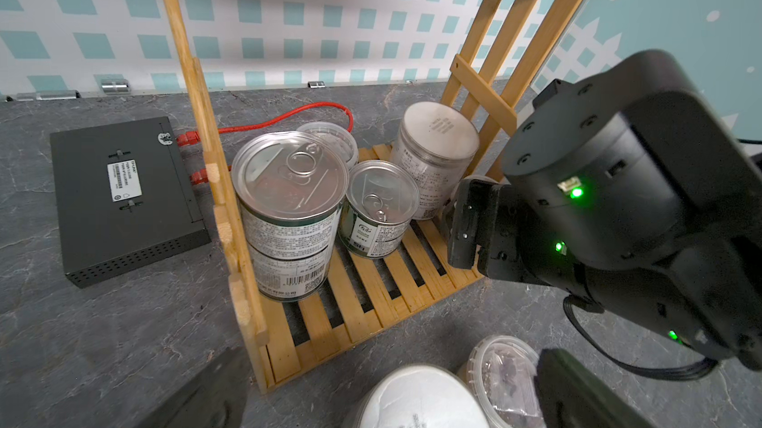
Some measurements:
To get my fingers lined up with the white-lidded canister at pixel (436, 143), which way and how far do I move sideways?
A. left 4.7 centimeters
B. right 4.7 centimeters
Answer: B.
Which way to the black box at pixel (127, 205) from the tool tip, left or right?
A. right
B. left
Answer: B.
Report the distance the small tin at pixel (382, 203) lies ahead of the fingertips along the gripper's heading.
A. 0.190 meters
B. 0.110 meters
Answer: A.
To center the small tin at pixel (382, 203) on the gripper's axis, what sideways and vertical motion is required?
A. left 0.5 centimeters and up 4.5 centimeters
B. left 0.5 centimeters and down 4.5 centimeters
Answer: B.
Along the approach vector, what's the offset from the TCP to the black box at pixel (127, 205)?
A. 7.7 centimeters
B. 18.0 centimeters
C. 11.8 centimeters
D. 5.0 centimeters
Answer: B.
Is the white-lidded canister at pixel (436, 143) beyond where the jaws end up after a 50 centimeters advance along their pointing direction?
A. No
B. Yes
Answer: A.
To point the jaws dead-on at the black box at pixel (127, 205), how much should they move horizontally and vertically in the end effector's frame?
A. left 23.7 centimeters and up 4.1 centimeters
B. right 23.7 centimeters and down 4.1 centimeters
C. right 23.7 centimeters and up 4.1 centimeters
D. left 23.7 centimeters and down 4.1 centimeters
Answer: D.
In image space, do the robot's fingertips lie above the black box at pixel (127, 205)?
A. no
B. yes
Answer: A.
